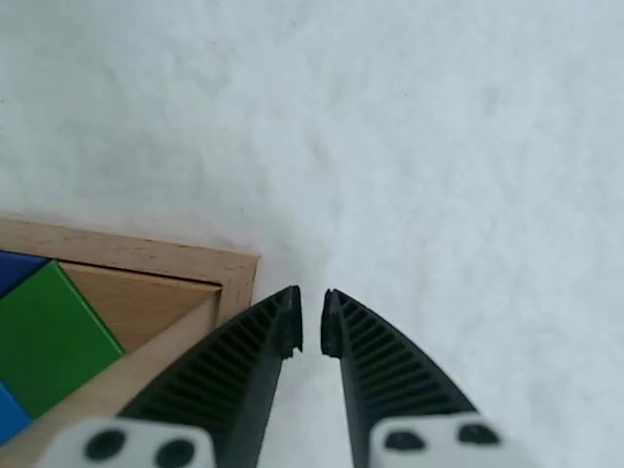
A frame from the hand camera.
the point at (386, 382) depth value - 93mm.
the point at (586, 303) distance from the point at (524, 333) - 23mm.
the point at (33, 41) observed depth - 137mm.
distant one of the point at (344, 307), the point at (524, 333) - The point at (524, 333).
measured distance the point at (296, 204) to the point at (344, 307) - 40mm.
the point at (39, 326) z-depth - 133mm.
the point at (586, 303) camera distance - 146mm.
